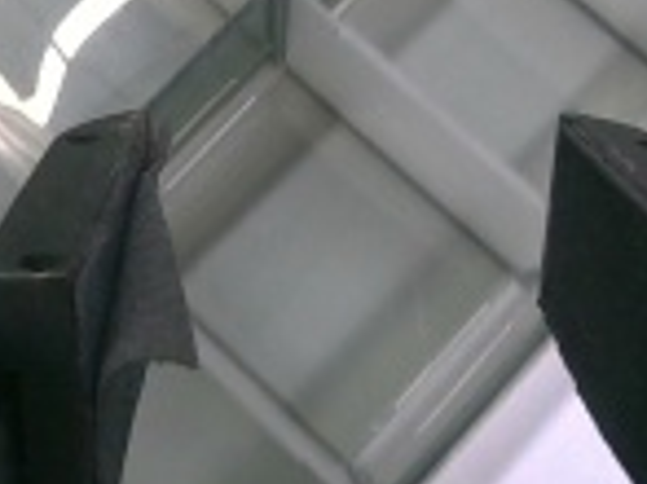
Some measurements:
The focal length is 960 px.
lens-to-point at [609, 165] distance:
89 mm
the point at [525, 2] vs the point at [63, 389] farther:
the point at [525, 2]
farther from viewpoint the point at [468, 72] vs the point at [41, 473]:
the point at [468, 72]
